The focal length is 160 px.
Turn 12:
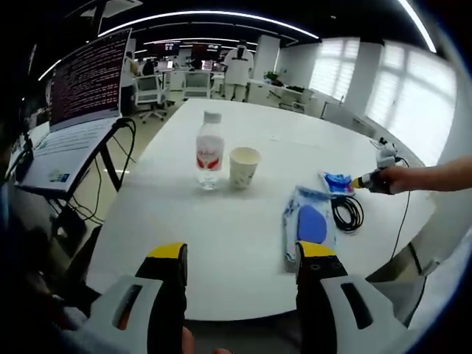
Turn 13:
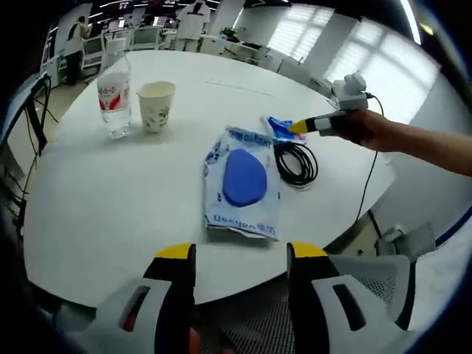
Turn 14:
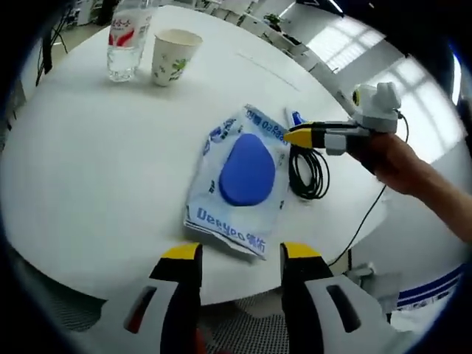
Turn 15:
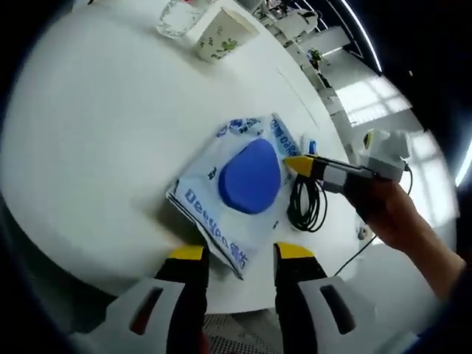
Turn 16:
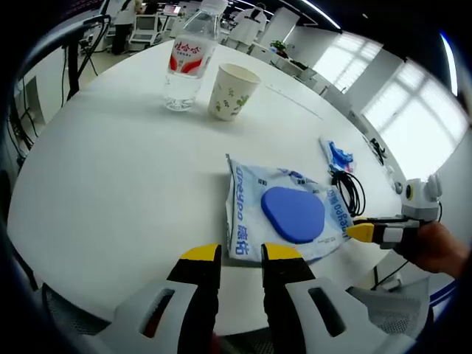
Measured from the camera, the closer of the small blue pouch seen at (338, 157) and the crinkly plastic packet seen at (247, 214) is the crinkly plastic packet.
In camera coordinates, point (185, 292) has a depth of 0.055 m.
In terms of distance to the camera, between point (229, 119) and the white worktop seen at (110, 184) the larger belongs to point (229, 119).
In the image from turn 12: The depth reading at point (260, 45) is 4.369 m.
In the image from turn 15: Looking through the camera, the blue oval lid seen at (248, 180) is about 0.170 m away.
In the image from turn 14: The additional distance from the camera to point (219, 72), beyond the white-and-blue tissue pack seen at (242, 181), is 0.087 m.
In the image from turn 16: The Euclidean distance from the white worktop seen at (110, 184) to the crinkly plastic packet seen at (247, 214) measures 0.147 m.
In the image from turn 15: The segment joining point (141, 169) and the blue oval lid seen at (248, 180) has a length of 0.108 m.
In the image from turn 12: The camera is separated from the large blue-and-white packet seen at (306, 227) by 0.301 m.
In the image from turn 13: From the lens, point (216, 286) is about 0.152 m away.
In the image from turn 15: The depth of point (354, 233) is 0.864 m.
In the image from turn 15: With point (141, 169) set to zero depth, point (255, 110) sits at 0.131 m.
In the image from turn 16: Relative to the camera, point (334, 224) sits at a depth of 0.207 m.
